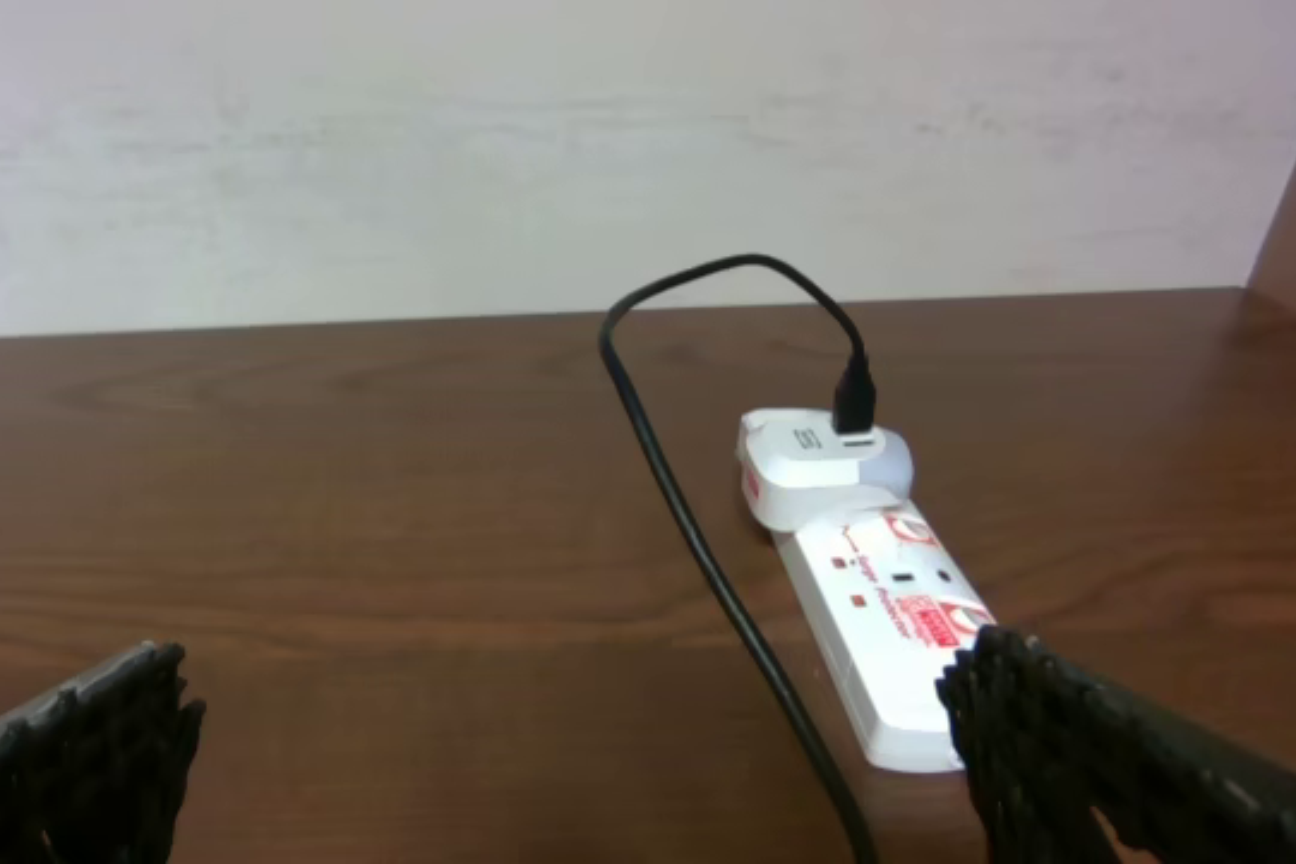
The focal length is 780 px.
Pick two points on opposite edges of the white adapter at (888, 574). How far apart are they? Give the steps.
Real span ≈ 6.3 cm
Endpoints: (805, 614), (942, 549)
Apparent span = √((942 - 805)² + (614 - 549)²) = 152 px
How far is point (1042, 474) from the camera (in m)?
0.40
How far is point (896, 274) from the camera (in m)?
0.61
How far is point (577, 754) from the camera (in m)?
0.27
